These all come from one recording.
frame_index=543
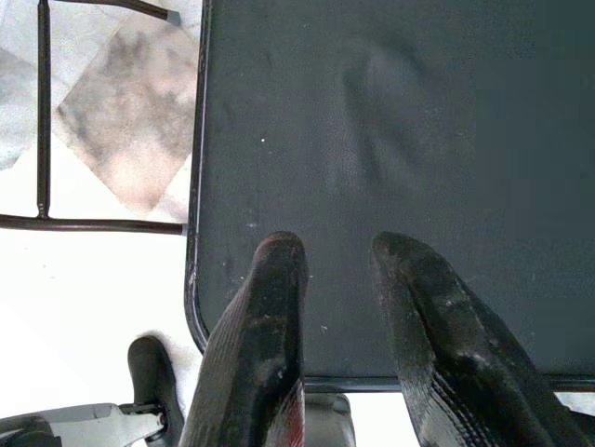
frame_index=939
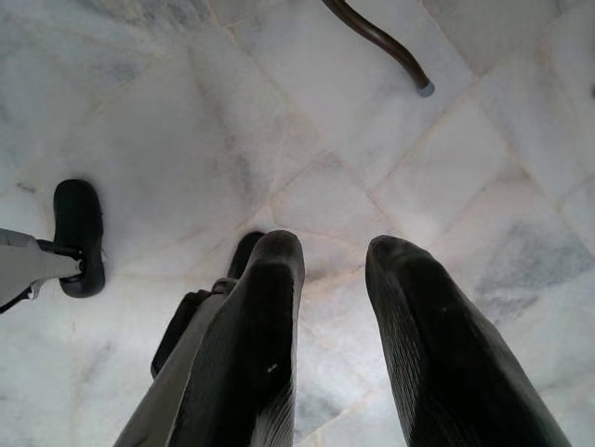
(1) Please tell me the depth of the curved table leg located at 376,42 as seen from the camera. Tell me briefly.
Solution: Estimated at 56.8 cm.
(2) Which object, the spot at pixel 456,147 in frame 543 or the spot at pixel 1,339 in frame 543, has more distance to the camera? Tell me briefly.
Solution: The spot at pixel 1,339 in frame 543, I'd say.
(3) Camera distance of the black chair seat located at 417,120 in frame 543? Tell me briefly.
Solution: Roughly 29.3 cm from the viewpoint.
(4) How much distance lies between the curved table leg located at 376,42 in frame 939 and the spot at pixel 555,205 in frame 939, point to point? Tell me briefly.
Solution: About 46.4 cm, straight-line.
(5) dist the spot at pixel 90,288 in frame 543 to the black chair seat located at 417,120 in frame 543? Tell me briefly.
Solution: That's roughly 66.3 cm.
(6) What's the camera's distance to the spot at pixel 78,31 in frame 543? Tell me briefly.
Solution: The depth is 82.4 cm.
